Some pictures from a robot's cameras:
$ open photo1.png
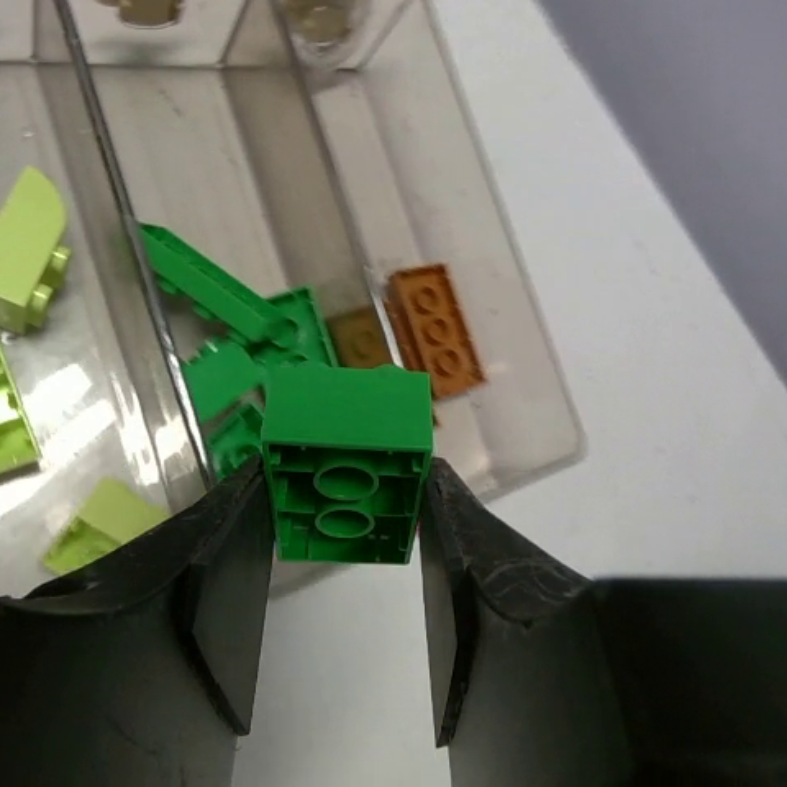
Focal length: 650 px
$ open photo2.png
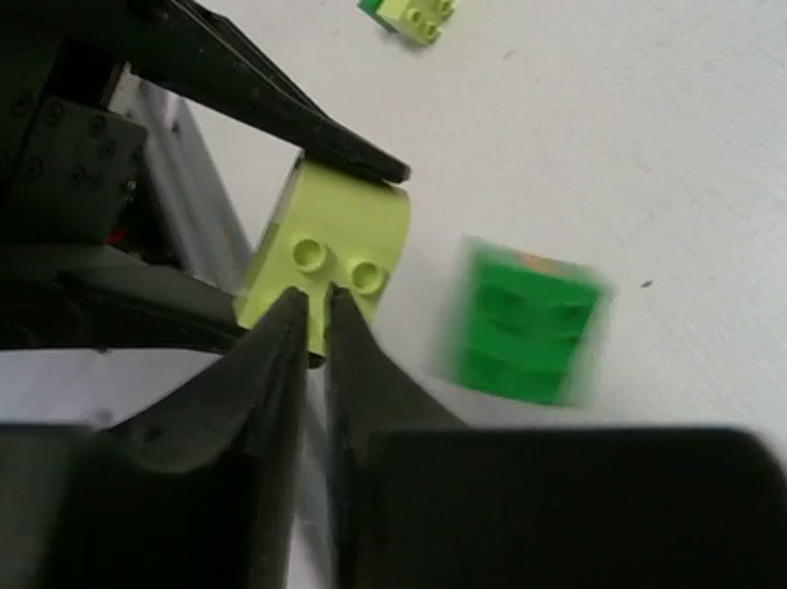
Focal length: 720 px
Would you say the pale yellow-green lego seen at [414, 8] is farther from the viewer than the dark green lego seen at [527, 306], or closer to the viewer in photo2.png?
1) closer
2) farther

2) farther

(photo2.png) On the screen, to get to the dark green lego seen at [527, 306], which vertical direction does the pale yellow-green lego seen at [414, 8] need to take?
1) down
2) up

1) down

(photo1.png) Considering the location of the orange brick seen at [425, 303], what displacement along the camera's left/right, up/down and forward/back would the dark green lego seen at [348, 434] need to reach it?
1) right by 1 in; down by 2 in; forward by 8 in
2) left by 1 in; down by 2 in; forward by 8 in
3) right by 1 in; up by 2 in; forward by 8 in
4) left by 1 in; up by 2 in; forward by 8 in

3) right by 1 in; up by 2 in; forward by 8 in

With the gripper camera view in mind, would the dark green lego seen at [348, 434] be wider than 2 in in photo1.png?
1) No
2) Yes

1) No

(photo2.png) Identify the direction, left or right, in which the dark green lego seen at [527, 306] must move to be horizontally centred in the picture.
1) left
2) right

1) left

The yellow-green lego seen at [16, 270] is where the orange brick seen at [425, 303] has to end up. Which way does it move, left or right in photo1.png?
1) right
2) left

2) left

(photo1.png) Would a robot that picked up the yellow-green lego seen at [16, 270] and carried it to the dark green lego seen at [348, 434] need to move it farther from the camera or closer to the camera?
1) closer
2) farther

1) closer

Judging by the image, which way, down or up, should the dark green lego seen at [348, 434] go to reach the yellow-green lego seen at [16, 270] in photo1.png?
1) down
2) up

2) up

